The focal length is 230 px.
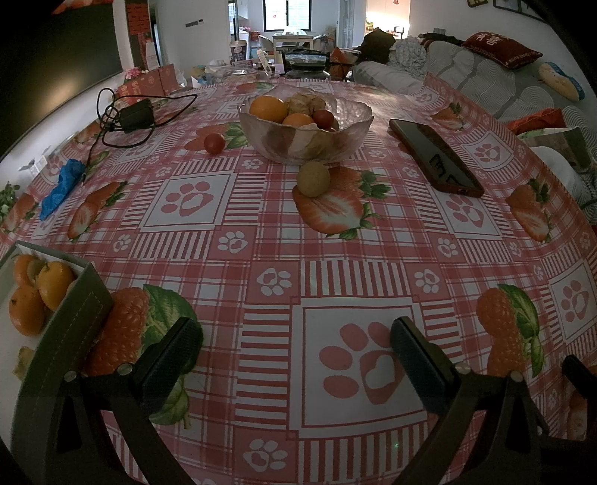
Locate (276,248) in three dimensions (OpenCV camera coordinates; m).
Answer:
(-0.010, -0.004, 0.140)

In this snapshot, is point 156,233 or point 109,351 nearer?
point 109,351

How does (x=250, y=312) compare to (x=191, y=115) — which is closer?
(x=250, y=312)

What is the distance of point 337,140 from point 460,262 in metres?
0.129

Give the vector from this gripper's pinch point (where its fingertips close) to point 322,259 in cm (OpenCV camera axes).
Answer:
(1.7, -3.2, 0.3)

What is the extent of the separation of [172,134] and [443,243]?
0.335m

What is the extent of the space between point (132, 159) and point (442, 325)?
0.351 metres

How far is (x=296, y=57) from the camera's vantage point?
0.630 meters

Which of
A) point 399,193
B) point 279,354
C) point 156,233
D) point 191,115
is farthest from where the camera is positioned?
point 191,115

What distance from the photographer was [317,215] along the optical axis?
15.6cm

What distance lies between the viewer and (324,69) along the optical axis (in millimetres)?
576

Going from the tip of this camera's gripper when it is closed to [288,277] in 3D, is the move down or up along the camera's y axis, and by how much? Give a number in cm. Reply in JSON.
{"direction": "up", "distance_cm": 2.2}

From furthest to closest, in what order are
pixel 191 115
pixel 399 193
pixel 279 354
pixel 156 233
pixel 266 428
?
pixel 191 115
pixel 399 193
pixel 156 233
pixel 279 354
pixel 266 428

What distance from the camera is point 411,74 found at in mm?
1286

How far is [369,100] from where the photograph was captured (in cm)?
33.7

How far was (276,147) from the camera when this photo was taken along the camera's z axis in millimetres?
167

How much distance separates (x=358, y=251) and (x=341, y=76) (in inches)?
93.26

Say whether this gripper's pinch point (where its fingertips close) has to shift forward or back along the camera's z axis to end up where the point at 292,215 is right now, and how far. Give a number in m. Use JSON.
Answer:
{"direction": "forward", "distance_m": 0.025}

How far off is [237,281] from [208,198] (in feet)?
0.264

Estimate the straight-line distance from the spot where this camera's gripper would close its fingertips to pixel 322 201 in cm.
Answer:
8.4

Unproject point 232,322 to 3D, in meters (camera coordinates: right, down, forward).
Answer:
(-0.031, 0.035, 0.112)

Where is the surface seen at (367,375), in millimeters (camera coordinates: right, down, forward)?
(35, 58, 94)

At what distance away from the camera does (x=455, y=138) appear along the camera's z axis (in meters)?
0.262

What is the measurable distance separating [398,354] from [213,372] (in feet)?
0.291

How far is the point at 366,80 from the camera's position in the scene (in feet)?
5.054

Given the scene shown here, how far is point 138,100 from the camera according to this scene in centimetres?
145.2

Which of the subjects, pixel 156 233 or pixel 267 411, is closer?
pixel 267 411
